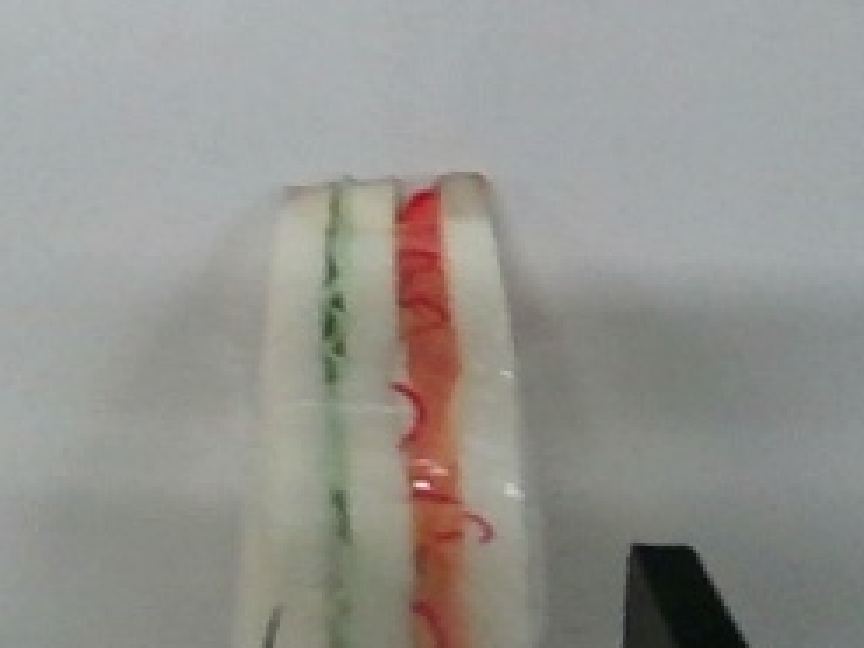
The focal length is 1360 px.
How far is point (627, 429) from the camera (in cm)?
32.1
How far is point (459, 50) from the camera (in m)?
0.32
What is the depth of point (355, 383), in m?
0.28
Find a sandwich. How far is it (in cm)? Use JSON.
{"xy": [393, 555], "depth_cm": 25.2}
